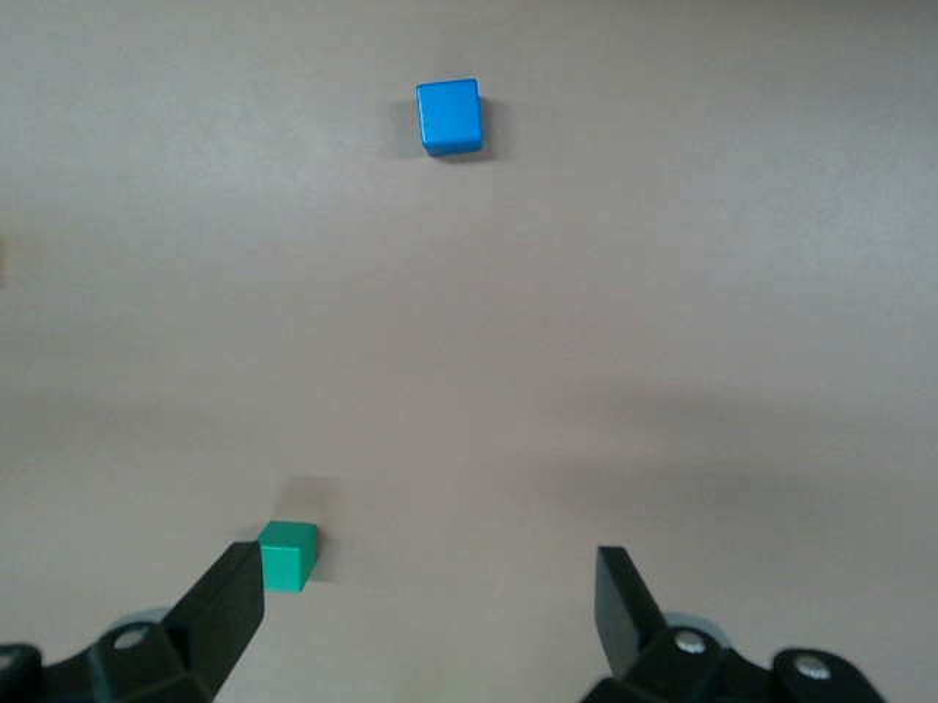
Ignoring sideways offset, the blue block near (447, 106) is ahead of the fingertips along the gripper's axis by 0.329 m.
